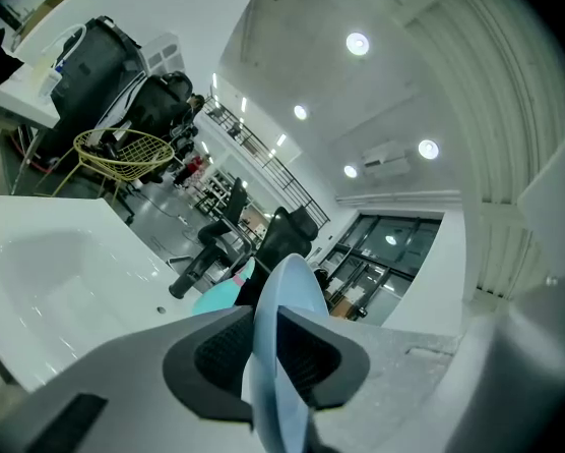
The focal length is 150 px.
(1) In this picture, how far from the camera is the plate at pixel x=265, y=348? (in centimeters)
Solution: Depth: 8.2 cm.
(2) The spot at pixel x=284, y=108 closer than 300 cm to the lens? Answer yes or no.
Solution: No.
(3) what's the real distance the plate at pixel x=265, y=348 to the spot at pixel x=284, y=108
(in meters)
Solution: Best guess: 6.887 m.
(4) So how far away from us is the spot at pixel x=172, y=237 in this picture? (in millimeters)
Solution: 1541 mm from the camera.
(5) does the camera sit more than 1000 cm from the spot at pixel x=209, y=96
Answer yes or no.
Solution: No.
